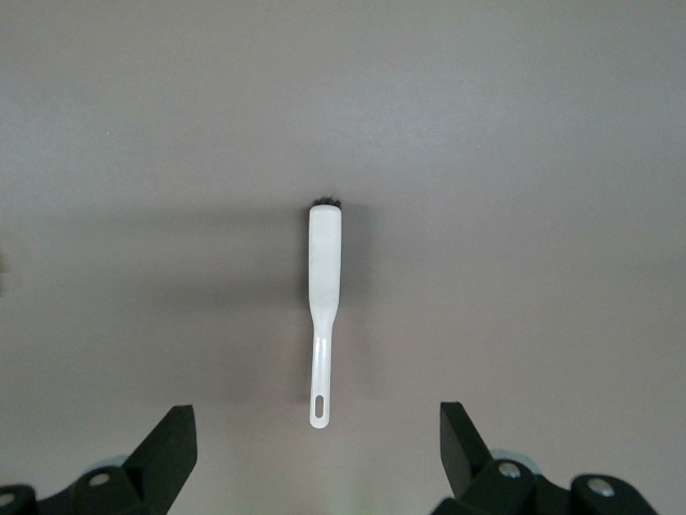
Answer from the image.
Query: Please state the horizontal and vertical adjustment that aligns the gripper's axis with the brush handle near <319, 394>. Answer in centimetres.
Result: 2 to the left, then 17 down
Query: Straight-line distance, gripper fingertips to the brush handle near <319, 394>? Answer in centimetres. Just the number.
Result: 42
